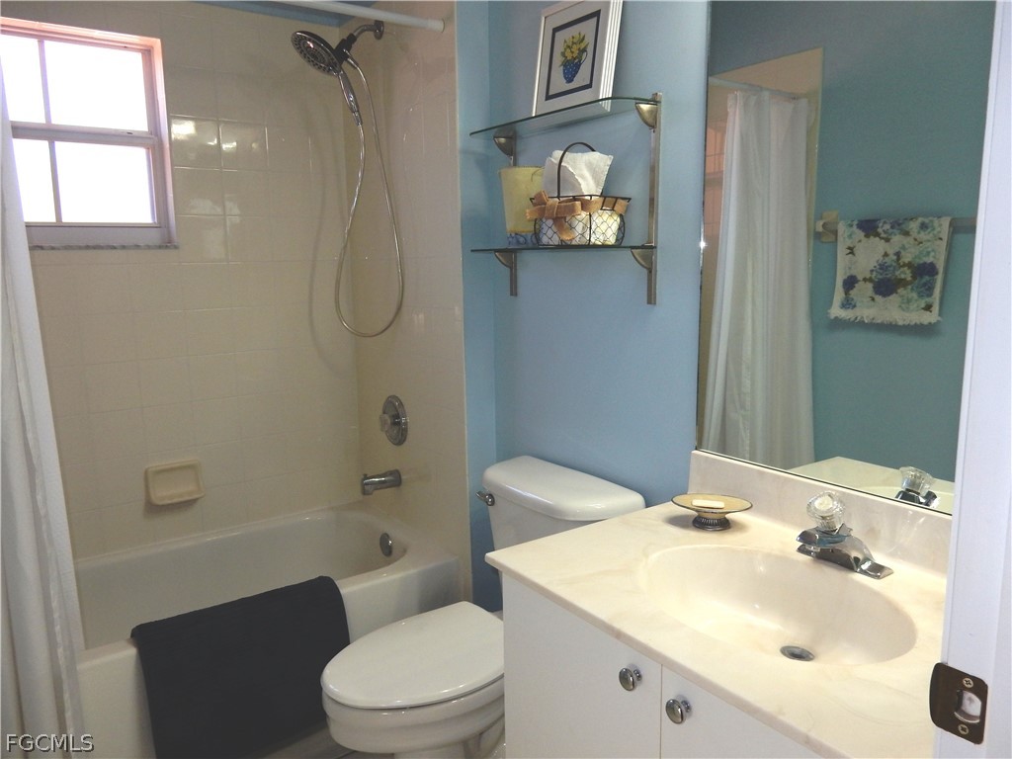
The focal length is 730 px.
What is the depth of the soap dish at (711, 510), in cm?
146.7
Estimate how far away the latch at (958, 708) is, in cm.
62.3
